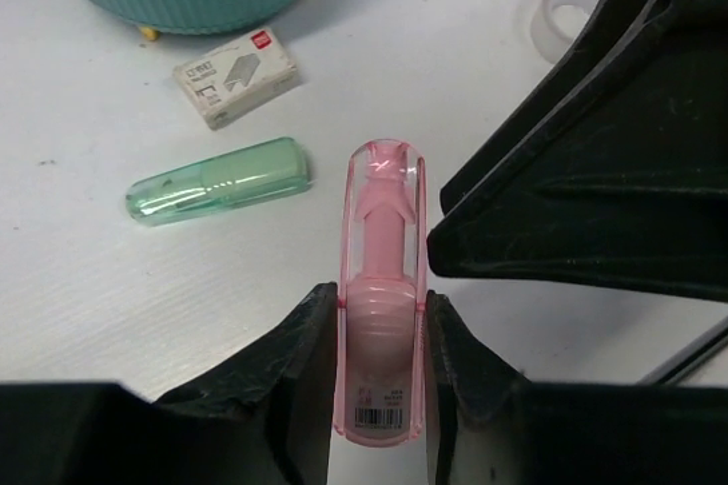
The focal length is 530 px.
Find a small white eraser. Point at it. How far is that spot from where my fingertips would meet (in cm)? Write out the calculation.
Where the fingertips would meet: pixel (381, 304), depth ~ 14.9 cm
Small white eraser: pixel (250, 70), depth ~ 26.1 cm
Ahead = object depth - fingertip depth = 26.1 - 14.9 = 11.2 cm
Right of the fingertips ~ -7.0 cm
Down from the fingertips ~ -10.4 cm
Distance = sqrt(ahead**2 + right**2 + down**2) = sqrt(11.2**2 + (-7.0)**2 + (-10.4)**2) = 16.8 cm
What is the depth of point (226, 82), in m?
0.257
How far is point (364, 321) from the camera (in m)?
0.144
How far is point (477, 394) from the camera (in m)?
0.077
